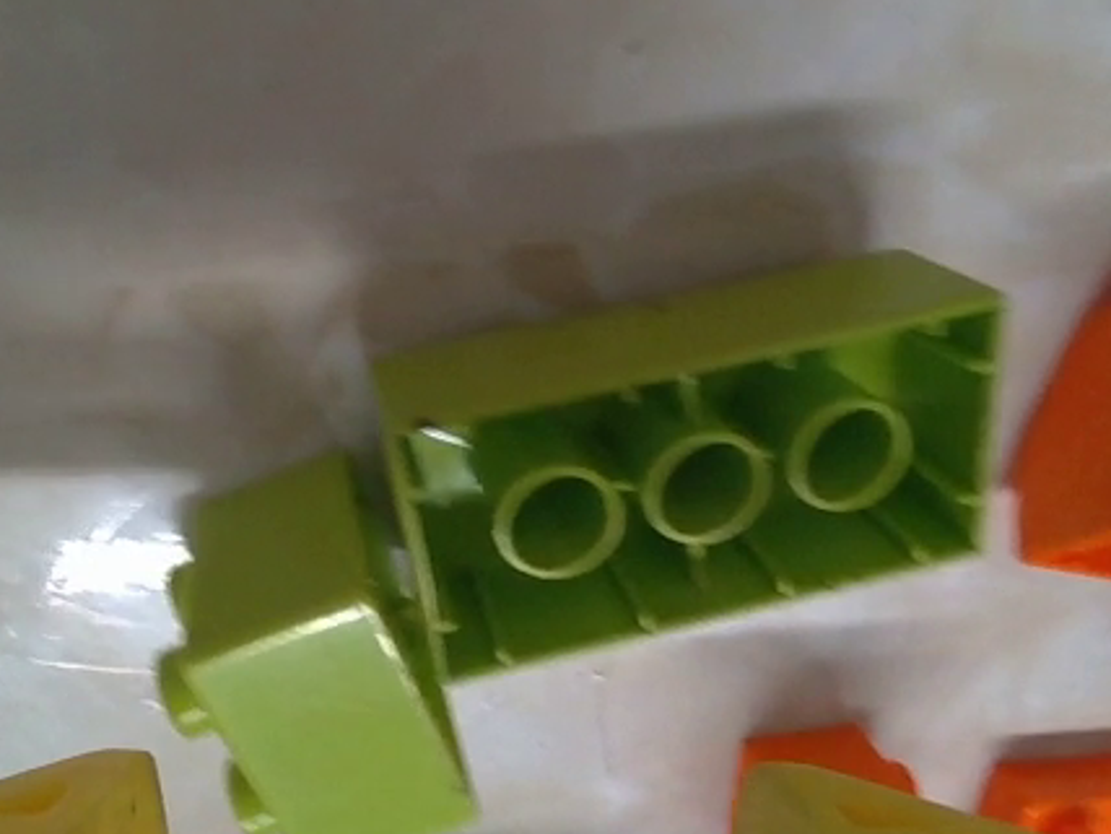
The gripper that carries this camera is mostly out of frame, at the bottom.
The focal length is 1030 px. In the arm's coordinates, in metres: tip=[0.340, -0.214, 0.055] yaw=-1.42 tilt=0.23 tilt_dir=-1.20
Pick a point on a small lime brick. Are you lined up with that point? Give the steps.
Small lime brick: pixel (312, 700)
Going straight down, the gripper lands at: (435, 748)
Gap right in the picture ≈ -0.012 m
Gap up in the picture ≈ 0.007 m
Picture right, in the arm's axes = (cos(yaw), sin(yaw)) = (cos(-1.42), sin(-1.42)) = (0.150, -0.989)
Picture up, in the arm's axes = (-sin(yaw), cos(yaw)) = (0.989, 0.150)
Move = gap right × picture right + gap up × picture up = -0.012 × (0.150, -0.989) + 0.007 × (0.989, 0.150) = (0.005, 0.013) m
Target = tip + move = (0.340, -0.214) + (0.005, 0.013) = (0.345, -0.201) m
Length of the move = √(0.005² + 0.013²) = 0.014 m
Lined up (within 0.02 m)? 0.014 < 0.02, so yes
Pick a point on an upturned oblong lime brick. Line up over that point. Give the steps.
Upturned oblong lime brick: pixel (696, 479)
Going straight down, the gripper lands at: (435, 748)
Gap right in the picture ≈ 0.031 m
Gap up in the picture ≈ 0.021 m
Picture right, in the arm's axes = (cos(yaw), sin(yaw)) = (cos(-1.42), sin(-1.42)) = (0.150, -0.989)
Picture up, in the arm's axes = (-sin(yaw), cos(yaw)) = (0.989, 0.150)
Move = gap right × picture right + gap up × picture up = 0.031 × (0.150, -0.989) + 0.021 × (0.989, 0.150) = (0.025, -0.028) m
Target = tip + move = (0.340, -0.214) + (0.025, -0.028) = (0.365, -0.242) m
Length of the move = √(0.025² + (-0.028)²) = 0.038 m
Already lined up (within 0.02 m)? 0.038 ≥ 0.02, so no
